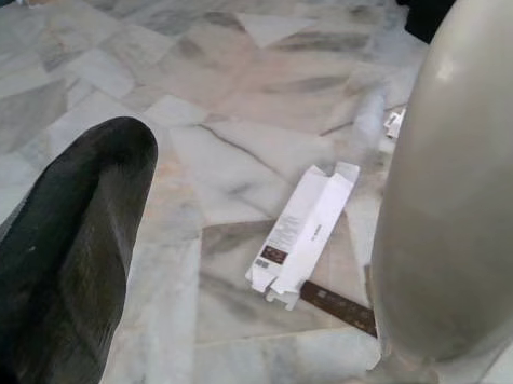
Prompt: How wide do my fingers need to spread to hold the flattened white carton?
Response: 107 mm.

